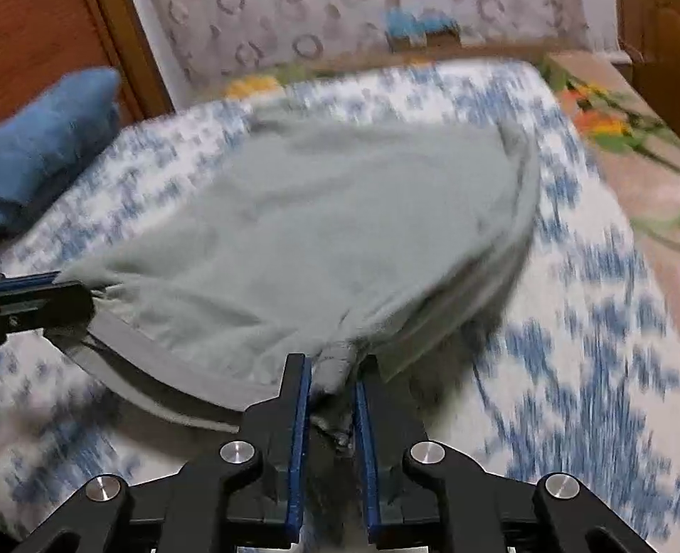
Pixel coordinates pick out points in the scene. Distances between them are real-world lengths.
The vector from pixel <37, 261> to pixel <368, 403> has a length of 42 cm.
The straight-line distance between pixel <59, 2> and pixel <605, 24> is 236 cm.
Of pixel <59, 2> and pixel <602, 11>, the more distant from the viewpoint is pixel <602, 11>.
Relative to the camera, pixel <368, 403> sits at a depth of 11 cm.
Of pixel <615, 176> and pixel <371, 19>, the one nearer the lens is pixel <615, 176>.
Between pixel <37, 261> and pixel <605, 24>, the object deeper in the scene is pixel <605, 24>.
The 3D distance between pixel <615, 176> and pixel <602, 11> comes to 170 cm.
